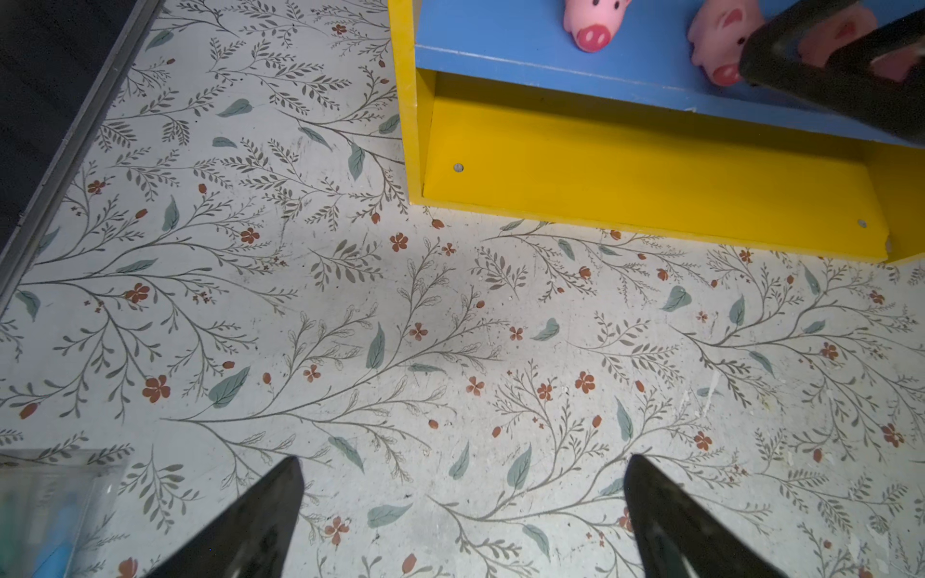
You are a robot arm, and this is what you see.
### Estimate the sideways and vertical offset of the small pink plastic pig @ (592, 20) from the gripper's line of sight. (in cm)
right 7.0 / up 12.9

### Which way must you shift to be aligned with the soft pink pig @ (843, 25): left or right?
right

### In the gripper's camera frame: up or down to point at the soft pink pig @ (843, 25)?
up

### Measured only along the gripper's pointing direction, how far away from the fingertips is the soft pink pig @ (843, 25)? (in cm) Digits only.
15.3

